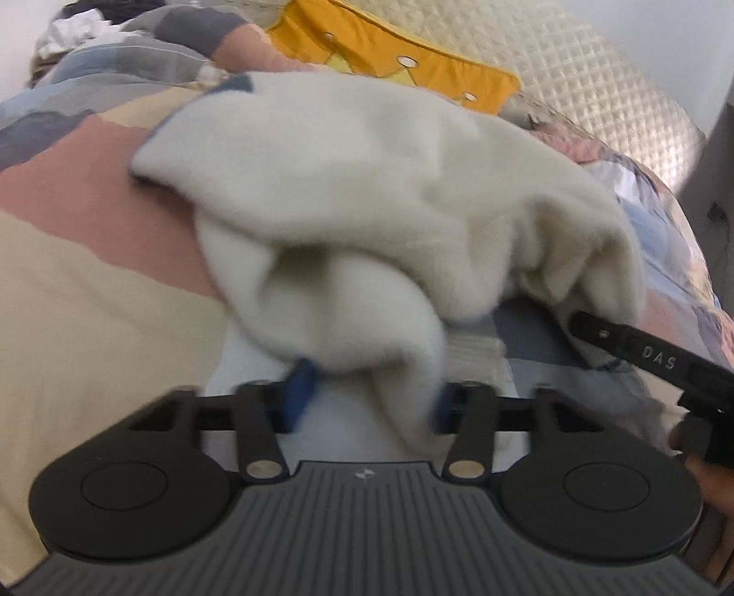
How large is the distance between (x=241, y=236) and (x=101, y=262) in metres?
0.084

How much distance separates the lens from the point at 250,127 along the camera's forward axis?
190 millimetres

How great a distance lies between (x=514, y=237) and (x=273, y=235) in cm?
12.8

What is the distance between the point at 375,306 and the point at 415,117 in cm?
20.4

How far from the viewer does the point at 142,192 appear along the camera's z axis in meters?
0.193

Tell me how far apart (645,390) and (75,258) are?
0.404 metres

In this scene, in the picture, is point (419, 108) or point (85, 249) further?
point (419, 108)

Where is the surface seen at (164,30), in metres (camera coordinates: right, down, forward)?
(-0.332, -0.425, 0.367)

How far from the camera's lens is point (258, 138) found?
0.610 ft

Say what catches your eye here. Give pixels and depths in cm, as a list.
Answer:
- crumpled cream garment (367,206): 15.6 cm

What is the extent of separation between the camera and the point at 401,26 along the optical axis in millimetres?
721

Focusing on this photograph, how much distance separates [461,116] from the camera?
288 mm

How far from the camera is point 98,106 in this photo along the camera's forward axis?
0.267m

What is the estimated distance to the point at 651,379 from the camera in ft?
0.704

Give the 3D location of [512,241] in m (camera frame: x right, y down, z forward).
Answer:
(0.081, -0.026, 0.178)

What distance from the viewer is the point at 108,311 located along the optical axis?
0.419ft

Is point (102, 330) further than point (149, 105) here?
No

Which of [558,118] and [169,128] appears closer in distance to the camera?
[169,128]
